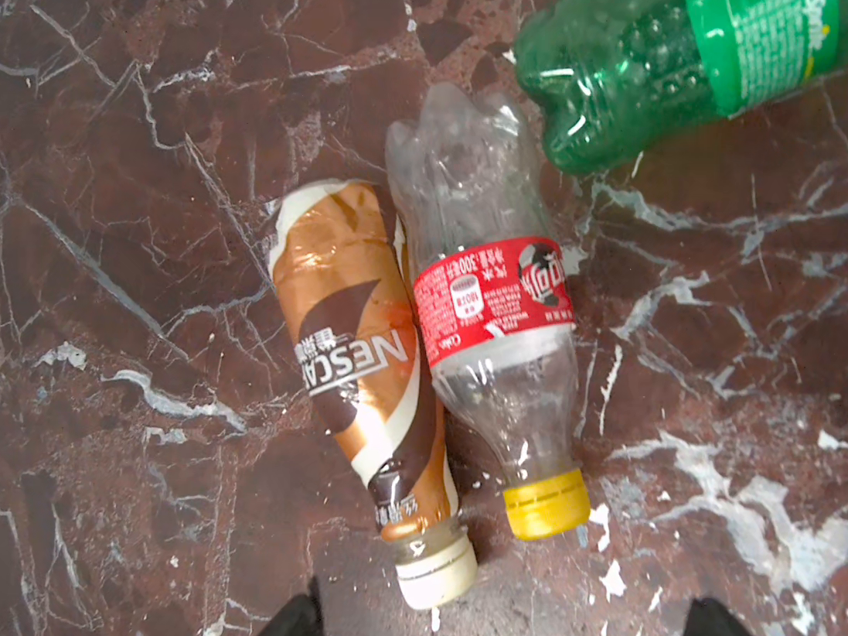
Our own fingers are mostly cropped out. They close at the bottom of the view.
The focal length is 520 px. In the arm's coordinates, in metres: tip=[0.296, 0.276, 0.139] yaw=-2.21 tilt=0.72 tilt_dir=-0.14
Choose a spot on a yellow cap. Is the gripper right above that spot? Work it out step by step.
Yellow cap: pixel (549, 507)
Where the gripper would land: (615, 502)
Offset right in the image ≈ -0.014 m
Offset up in the image ≈ 0.005 m
Image right, in the arm's axes = (cos(yaw), sin(yaw)) = (cos(-2.21), sin(-2.21)) = (-0.597, -0.803)
Image up, in the arm's axes = (-sin(yaw), cos(yaw)) = (0.803, -0.597)
Move = offset right × image right + offset up × image up = -0.014 × (-0.597, -0.803) + 0.005 × (0.803, -0.597) = (0.012, 0.008) m
New position = tip + move = (0.296, 0.276) + (0.012, 0.008) = (0.308, 0.284) m
Distance to move = √(0.012² + 0.008²) = 0.014 m
Lined up (within 0.02 m)? 0.014 < 0.02, so yes
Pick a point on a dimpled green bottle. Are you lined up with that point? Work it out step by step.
Dimpled green bottle: pixel (755, 4)
Where the gripper would land: (615, 502)
Offset right in the image ≈ 0.059 m
Offset up in the image ≈ 0.149 m
Image right, in the arm's axes = (cos(yaw), sin(yaw)) = (cos(-2.21), sin(-2.21)) = (-0.597, -0.803)
Image up, in the arm's axes = (-sin(yaw), cos(yaw)) = (0.803, -0.597)
Move = offset right × image right + offset up × image up = 0.059 × (-0.597, -0.803) + 0.149 × (0.803, -0.597) = (0.084, -0.136) m
New position = tip + move = (0.296, 0.276) + (0.084, -0.136) = (0.380, 0.140) m
Distance to move = √(0.084² + (-0.136)²) = 0.160 m
Lined up (within 0.02 m)? 0.160 ≥ 0.02, so no
